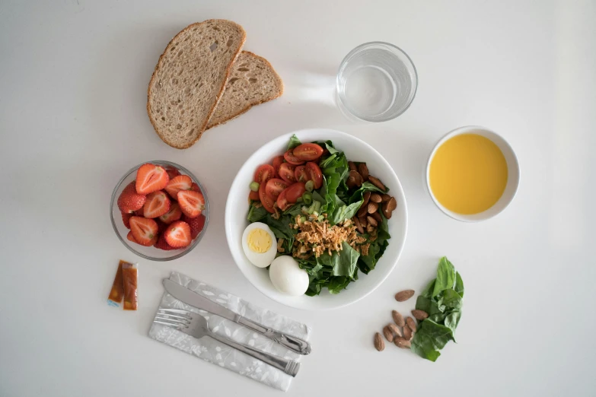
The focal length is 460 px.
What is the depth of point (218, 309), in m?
0.593
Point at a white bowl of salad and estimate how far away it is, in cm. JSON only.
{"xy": [317, 220], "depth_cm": 51.4}
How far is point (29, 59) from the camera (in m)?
0.605
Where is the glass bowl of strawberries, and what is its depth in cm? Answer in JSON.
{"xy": [159, 211], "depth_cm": 54.8}
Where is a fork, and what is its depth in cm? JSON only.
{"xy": [203, 330], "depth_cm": 59.7}
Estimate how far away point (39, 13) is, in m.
0.600
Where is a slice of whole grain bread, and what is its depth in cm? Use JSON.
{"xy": [192, 80], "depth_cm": 57.6}
